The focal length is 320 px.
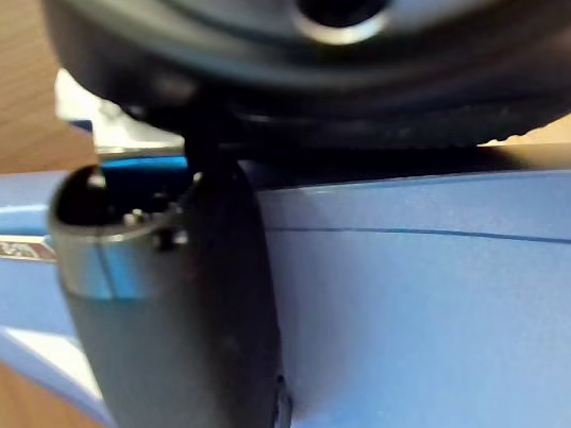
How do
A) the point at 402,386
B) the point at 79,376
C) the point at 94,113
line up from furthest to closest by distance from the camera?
the point at 79,376
the point at 402,386
the point at 94,113

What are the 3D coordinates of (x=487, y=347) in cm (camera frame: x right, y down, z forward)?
(4.8, 3.2, 7.1)

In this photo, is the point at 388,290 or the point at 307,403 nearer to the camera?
the point at 388,290

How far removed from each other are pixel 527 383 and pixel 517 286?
31mm

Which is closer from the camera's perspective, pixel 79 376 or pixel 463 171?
pixel 463 171

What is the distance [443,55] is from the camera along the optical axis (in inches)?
1.76

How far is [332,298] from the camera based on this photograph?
74mm

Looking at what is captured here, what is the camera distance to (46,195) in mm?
90

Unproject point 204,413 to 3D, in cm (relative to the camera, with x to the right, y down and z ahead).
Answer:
(-1.5, 3.9, 6.2)

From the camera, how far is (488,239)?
0.201ft

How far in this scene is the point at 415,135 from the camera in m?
0.058

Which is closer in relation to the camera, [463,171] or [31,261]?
[463,171]

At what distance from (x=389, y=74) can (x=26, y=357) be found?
19.3 cm

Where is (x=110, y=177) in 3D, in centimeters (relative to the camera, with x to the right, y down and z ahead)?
(-3.0, -0.6, 5.9)

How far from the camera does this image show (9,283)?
0.114 metres

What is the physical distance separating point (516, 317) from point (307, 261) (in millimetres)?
49

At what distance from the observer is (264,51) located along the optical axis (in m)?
0.046

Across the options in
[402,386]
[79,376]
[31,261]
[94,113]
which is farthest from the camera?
[79,376]

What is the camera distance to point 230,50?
1.82 inches

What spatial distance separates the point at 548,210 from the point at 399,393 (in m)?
0.059

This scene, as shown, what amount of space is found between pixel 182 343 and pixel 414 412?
6.9 cm

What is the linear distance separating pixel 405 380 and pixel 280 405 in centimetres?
3.5

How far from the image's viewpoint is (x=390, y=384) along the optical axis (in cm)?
8.2
